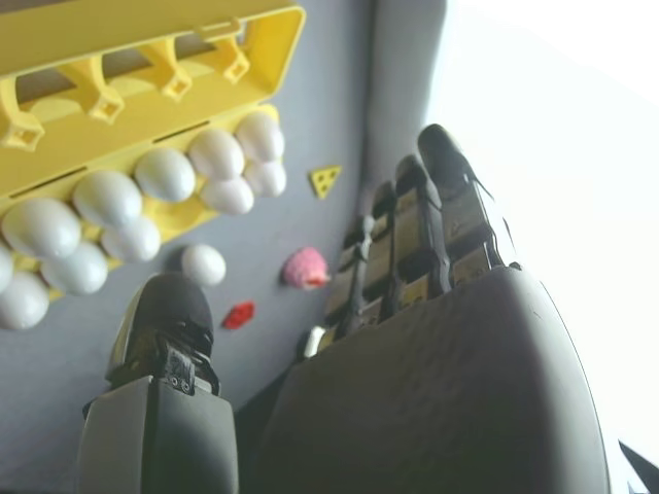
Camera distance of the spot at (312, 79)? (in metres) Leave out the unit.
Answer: 0.360
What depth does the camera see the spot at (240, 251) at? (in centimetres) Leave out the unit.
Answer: 44.6
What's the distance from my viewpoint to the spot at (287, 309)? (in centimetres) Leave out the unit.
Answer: 65.2
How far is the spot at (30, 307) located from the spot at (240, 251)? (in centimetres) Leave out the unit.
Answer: 23.3
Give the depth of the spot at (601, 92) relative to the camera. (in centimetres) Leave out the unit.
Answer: 27.8
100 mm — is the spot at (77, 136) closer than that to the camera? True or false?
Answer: false
